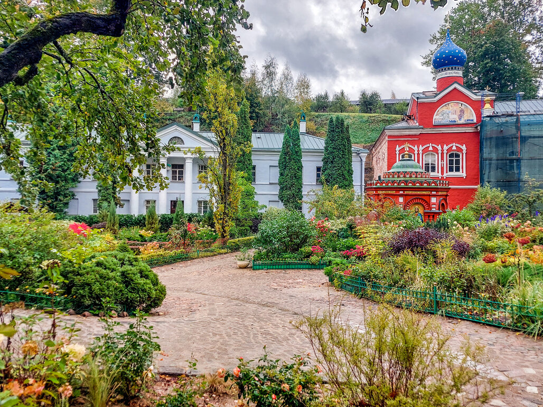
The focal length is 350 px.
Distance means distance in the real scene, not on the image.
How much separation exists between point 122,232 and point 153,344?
713 inches

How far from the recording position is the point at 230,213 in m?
18.6

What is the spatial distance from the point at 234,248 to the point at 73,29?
49.8ft

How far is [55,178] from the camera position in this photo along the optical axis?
82.6ft

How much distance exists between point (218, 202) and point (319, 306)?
12.0m

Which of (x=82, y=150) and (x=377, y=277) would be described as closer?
(x=82, y=150)

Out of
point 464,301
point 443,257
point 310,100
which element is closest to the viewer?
point 464,301

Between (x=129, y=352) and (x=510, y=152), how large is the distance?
25384 mm

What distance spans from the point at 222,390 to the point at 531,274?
687 cm

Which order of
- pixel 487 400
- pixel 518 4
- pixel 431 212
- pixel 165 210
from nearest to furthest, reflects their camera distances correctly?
pixel 487 400 < pixel 431 212 < pixel 165 210 < pixel 518 4

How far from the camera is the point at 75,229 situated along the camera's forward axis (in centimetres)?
1091

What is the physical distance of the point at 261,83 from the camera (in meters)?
47.1

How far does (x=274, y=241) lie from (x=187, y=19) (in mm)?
10035

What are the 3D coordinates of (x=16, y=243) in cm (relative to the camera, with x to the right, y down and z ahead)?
(-486, 76, 681)

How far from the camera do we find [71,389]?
8.79 ft

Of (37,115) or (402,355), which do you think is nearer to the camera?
(402,355)

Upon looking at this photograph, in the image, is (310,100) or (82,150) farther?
(310,100)

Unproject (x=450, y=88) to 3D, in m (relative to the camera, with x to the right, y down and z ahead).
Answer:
(12.38, -7.94, 23.70)

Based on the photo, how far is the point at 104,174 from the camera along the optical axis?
17.1ft

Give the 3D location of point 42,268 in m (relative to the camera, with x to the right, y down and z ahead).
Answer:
(-4.03, 1.15, 6.27)

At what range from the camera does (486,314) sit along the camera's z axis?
609cm

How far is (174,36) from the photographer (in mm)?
4173

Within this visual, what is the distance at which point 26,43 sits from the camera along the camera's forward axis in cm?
312
